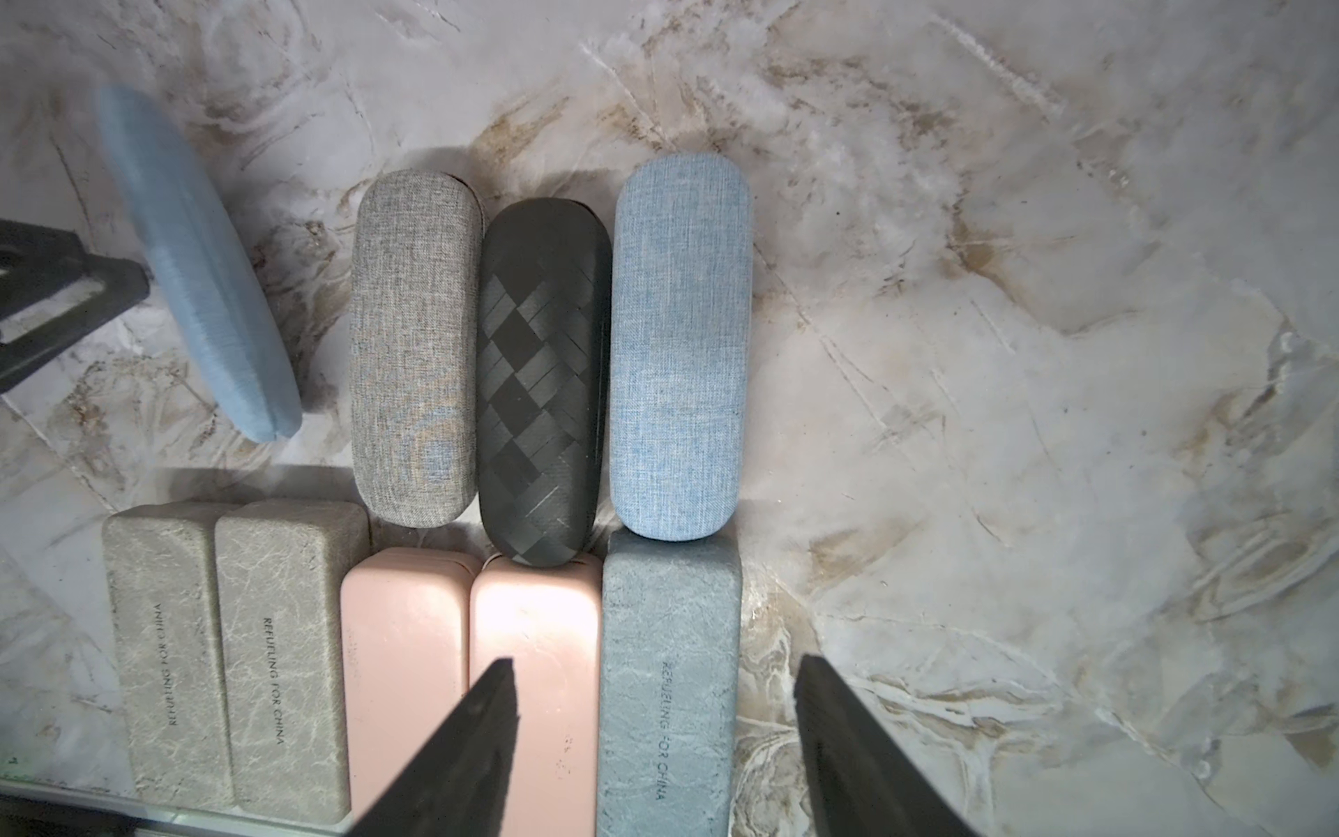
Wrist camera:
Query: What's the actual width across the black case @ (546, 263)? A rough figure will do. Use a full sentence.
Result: The black case @ (546, 263) is roughly 0.06 metres across.
